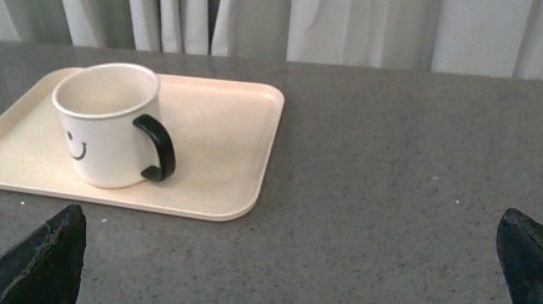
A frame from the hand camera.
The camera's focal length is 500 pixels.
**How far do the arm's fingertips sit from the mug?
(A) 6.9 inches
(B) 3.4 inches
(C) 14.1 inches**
(C) 14.1 inches

